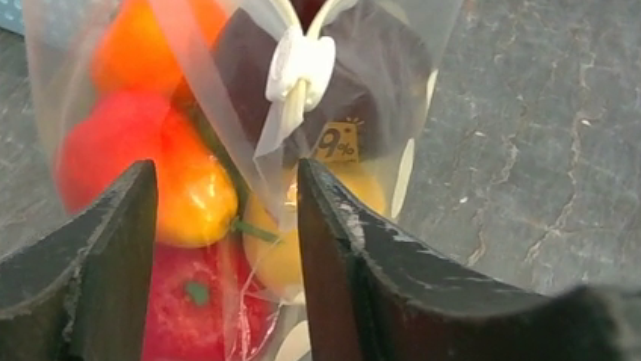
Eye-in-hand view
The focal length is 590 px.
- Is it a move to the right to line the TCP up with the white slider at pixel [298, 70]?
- yes
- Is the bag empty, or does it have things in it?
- The bag has several things in it.
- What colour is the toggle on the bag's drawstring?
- The toggle is white.
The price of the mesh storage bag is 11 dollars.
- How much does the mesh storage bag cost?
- The mesh storage bag costs 11 dollars.
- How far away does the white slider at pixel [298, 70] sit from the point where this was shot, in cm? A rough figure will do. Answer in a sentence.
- It's about 13 cm away.
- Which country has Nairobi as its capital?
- Nairobi is the capital of Kenya.
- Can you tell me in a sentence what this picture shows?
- A gripper's two dark fingers are reaching toward a see-through drawstring bag of colourful, fruit-like items lying on a worn grey surface.
